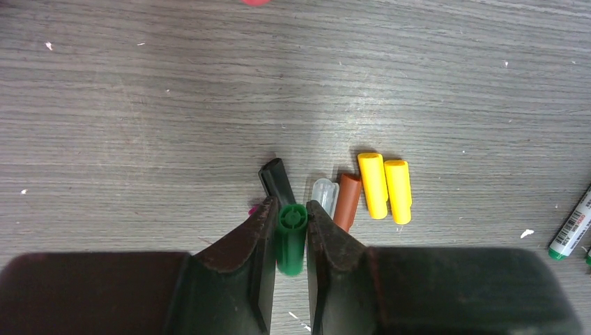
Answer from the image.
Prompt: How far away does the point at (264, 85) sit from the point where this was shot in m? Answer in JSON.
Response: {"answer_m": 0.148}

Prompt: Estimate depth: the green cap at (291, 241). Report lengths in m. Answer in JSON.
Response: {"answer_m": 0.127}

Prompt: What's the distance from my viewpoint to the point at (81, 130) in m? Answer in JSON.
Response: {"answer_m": 0.141}

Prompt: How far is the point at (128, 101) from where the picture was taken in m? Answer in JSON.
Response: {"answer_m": 0.140}

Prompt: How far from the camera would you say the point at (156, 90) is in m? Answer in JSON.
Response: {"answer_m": 0.140}

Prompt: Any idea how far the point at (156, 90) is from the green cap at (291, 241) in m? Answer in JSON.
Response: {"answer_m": 0.093}

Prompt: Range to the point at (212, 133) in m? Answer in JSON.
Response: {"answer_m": 0.152}

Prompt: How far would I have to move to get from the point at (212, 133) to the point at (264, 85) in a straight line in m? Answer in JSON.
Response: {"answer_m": 0.036}

